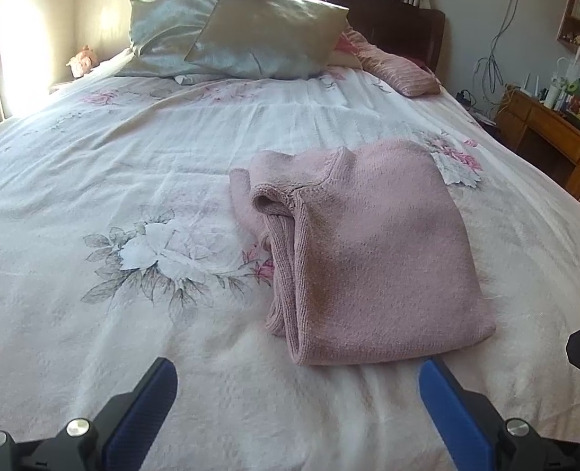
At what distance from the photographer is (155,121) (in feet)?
1.962

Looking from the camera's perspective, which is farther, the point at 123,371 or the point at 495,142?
the point at 495,142

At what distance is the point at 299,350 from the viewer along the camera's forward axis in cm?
25.2

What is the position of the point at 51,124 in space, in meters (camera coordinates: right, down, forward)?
(-0.505, -0.255, 0.529)

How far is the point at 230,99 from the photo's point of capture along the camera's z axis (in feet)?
2.397

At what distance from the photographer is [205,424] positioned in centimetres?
21.5

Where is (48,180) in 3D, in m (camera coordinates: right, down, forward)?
(-0.365, -0.096, 0.391)

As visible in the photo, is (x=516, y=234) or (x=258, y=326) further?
(x=516, y=234)

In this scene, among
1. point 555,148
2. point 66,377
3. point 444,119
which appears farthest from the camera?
point 555,148

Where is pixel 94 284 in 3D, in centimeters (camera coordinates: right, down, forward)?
(-19.7, 4.3, 28.2)

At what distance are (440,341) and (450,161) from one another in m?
0.494

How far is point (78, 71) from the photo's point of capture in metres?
1.465

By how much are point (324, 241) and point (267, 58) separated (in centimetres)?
84.7

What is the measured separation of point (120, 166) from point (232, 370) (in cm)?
37.5

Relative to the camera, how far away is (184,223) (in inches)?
14.51

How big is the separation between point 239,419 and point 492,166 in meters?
0.802

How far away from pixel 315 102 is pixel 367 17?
4.440ft

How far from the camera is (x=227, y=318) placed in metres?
0.287

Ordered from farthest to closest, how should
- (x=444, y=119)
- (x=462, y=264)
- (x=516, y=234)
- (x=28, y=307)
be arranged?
(x=444, y=119) > (x=516, y=234) > (x=462, y=264) > (x=28, y=307)

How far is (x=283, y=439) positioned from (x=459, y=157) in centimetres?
71.5

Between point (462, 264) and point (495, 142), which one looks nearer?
point (462, 264)

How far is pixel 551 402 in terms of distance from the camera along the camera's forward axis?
24.8 centimetres

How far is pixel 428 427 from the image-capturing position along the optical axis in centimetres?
23.0
